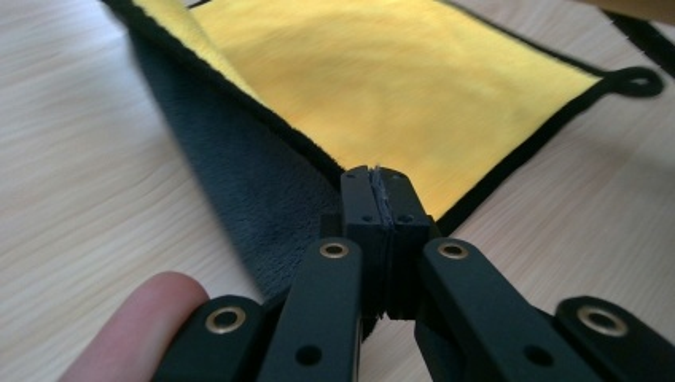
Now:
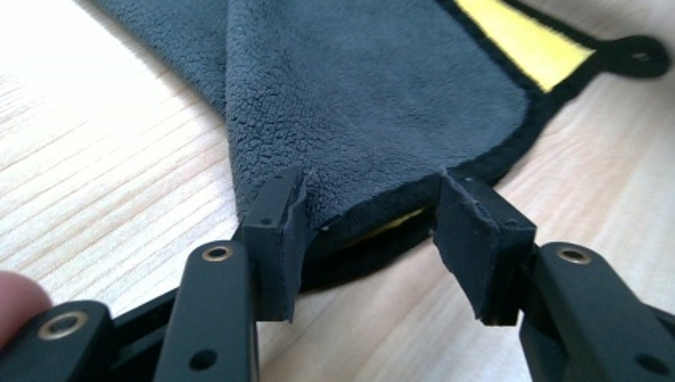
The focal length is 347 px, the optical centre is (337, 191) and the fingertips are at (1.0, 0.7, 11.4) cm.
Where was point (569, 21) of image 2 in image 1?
[584, 59]
